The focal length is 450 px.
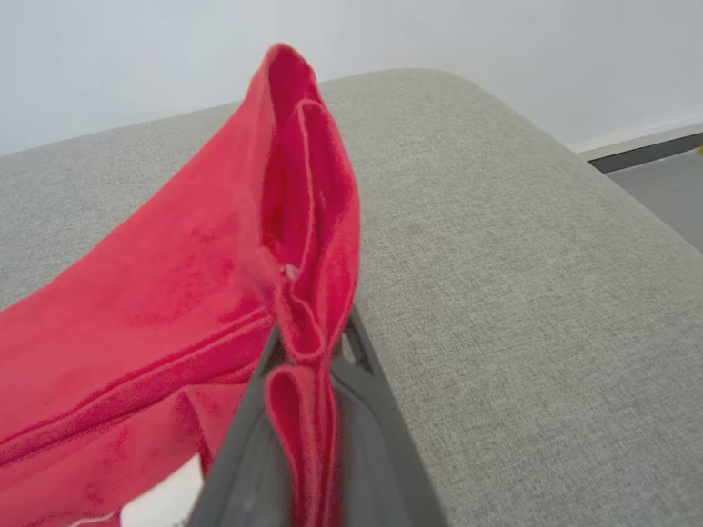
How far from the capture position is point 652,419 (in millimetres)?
155

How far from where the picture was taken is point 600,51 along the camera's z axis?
26.12 inches

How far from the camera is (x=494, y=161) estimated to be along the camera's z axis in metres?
0.29

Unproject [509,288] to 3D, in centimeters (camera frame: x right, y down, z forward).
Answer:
(7.1, 1.1, 20.4)

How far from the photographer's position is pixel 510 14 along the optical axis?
59.5 centimetres

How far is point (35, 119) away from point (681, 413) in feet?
2.07

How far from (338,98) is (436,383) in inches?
11.09

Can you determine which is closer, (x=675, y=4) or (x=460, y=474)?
(x=460, y=474)

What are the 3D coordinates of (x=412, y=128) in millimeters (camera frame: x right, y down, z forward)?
(43, -96, 327)

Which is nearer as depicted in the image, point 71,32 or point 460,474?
point 460,474

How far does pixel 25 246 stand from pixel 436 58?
527 mm

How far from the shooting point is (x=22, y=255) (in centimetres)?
23.7

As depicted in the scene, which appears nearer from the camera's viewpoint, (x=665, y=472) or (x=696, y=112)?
(x=665, y=472)

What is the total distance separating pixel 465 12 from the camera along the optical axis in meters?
0.58

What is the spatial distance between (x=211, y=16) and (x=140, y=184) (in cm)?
30.7

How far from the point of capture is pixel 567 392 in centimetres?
16.4

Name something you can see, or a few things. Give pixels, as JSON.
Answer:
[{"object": "bunched red hem", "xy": [306, 233]}]

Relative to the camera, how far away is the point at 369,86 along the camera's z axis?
401mm
